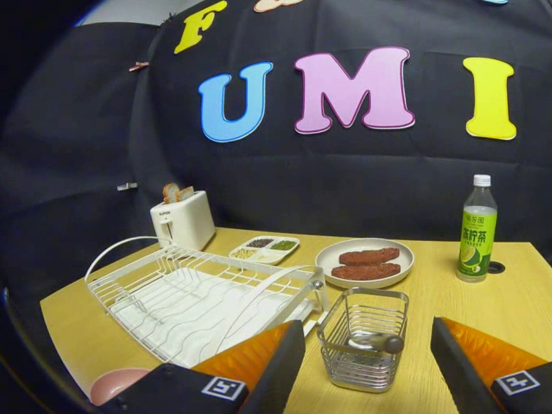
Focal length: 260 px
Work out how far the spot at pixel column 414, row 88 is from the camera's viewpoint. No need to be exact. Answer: 0.57 m.
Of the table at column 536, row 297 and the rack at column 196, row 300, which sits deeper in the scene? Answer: The rack.
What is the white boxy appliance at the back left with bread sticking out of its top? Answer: It is a toaster.
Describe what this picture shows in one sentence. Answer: A gripper faces a wooden table holding a white dish rack, a toaster, a divided tray of food, a plate with two reddish-brown items, a wire basket and a bottled drink, with colourful letters on a dark backdrop.
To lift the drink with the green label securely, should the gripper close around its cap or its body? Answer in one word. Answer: Body
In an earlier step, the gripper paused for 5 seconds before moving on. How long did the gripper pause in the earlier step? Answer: 5 seconds
